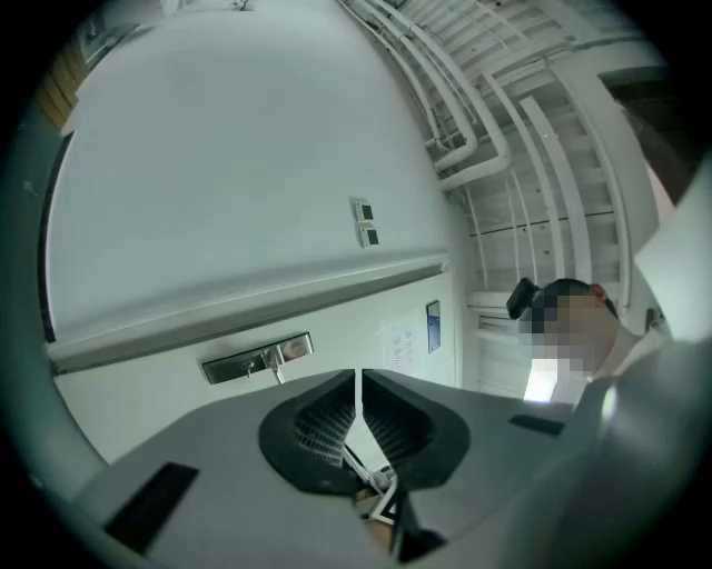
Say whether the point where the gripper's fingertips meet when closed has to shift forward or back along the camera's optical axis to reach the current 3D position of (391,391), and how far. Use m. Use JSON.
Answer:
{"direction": "back", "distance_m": 0.035}

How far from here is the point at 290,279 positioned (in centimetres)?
57.2

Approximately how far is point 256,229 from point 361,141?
77.6cm

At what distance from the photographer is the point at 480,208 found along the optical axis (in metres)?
1.24

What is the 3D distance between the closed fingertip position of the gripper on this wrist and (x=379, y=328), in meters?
0.65

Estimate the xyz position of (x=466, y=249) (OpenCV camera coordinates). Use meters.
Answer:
(0.961, -0.339, 1.354)

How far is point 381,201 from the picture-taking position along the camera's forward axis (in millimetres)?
827

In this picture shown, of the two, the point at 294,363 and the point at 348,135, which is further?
the point at 348,135

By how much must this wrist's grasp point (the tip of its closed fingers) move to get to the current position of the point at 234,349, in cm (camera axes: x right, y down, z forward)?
(-40.0, 14.2, 32.1)

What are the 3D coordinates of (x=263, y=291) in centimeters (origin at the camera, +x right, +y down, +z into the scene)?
(-32.0, 1.7, 50.7)

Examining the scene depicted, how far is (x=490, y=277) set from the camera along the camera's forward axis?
133.6cm

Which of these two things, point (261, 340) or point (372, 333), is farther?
point (372, 333)

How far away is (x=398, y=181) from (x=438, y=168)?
2.062 ft

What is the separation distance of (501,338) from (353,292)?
1.45m

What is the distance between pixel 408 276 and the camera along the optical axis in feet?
2.91

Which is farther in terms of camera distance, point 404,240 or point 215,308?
point 404,240

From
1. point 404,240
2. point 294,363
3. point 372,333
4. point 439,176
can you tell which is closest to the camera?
point 294,363

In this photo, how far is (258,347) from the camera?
473 mm

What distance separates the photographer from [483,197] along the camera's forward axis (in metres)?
1.18

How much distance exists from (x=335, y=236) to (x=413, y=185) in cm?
73.1

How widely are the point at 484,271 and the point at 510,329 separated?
1.880 ft

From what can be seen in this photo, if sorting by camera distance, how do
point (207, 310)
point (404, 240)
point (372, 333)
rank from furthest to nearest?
point (404, 240) → point (372, 333) → point (207, 310)

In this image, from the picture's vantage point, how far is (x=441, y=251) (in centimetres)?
109.7

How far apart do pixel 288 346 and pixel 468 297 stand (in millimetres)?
1471

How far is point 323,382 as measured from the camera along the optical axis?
0.08 m

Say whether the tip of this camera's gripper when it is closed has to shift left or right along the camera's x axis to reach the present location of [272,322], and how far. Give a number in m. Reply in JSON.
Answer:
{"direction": "left", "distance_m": 0.297}

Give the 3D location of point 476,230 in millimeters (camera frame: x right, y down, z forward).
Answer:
(1066, -517, 1319)
